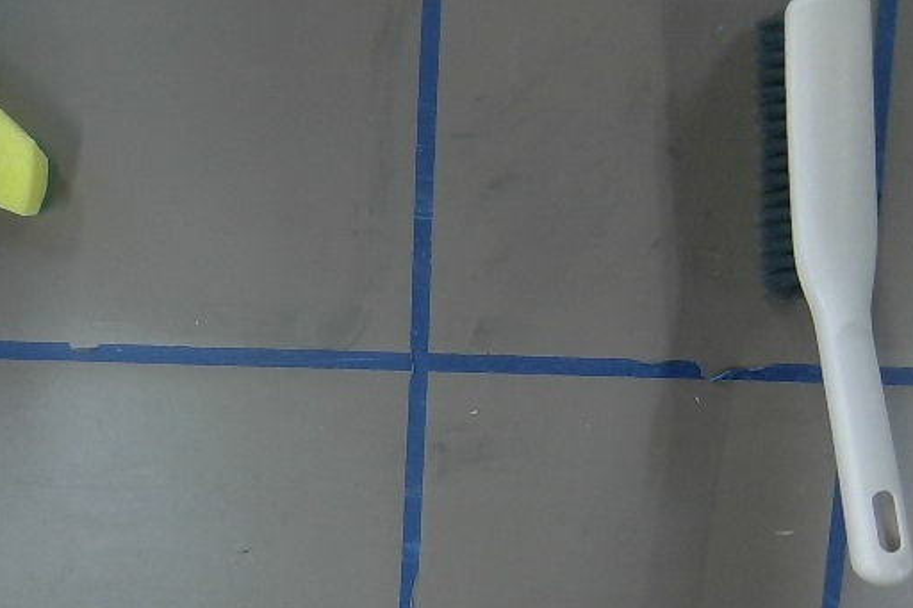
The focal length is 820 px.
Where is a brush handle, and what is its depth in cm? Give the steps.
Pixel: (878, 535)
Edges: (847, 322), (885, 583)
Span in the image = sqrt((885 - 847)**2 + (583 - 322)**2) = 264 px
Physical span ~ 12.0 cm
Distance = focal length * physical span / span in the image = 820 * 12.0 / 264 = 37.3 cm
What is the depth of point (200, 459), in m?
0.458
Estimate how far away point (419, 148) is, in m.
0.437
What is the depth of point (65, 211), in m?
0.443
